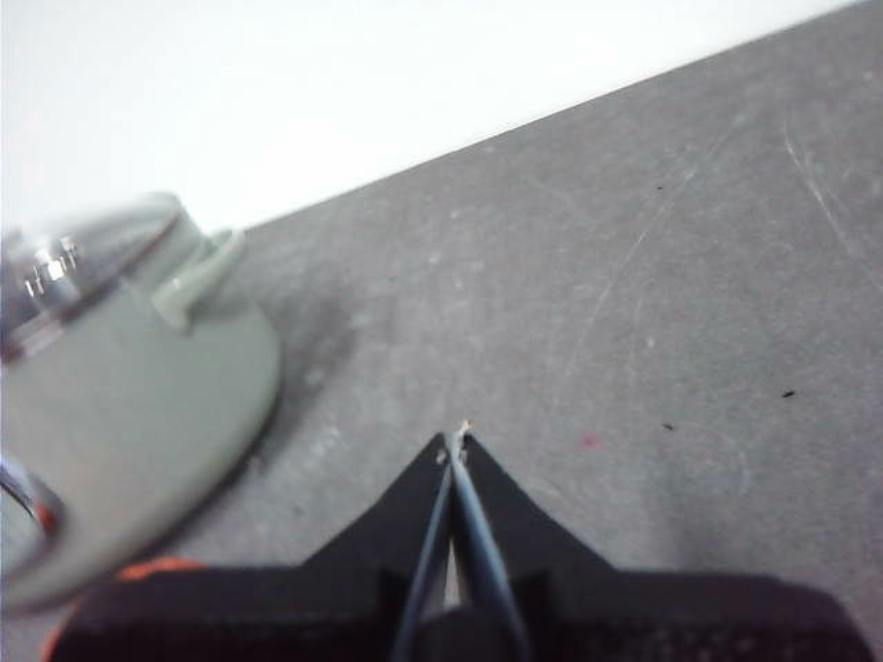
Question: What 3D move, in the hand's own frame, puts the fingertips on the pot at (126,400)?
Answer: left 16.1 centimeters, down 7.3 centimeters, forward 16.1 centimeters

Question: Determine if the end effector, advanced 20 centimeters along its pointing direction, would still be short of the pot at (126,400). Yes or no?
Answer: no

